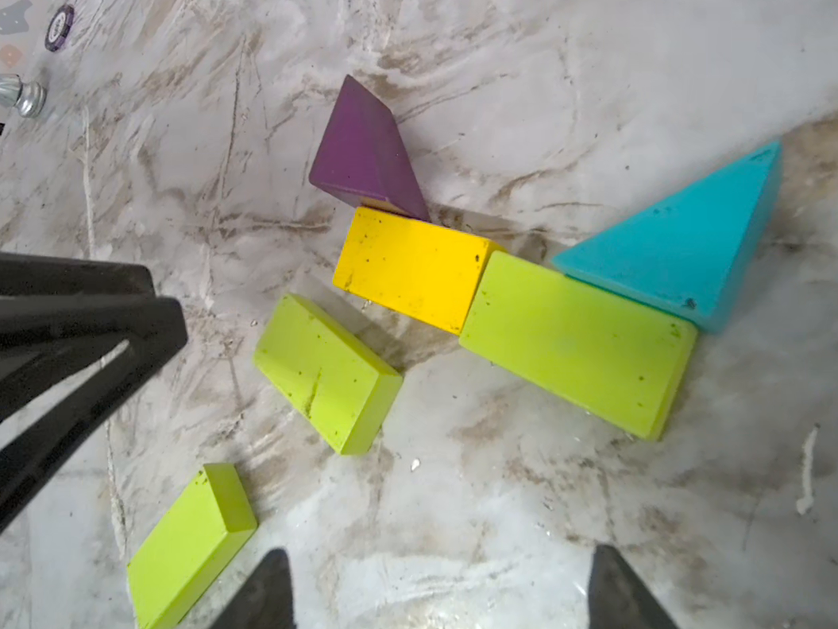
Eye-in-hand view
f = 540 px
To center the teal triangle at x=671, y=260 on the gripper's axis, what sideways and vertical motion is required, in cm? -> right by 5.2 cm, up by 3.5 cm
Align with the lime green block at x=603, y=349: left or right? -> right
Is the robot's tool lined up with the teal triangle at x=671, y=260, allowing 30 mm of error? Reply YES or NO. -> NO
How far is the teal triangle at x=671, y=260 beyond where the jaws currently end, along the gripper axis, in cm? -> approximately 4.9 cm
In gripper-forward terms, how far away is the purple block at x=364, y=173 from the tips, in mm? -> approximately 113 mm
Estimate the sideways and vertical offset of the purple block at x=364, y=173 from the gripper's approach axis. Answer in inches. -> left by 1.1 in, up by 1.4 in
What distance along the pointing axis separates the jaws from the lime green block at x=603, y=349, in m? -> approximately 0.055 m
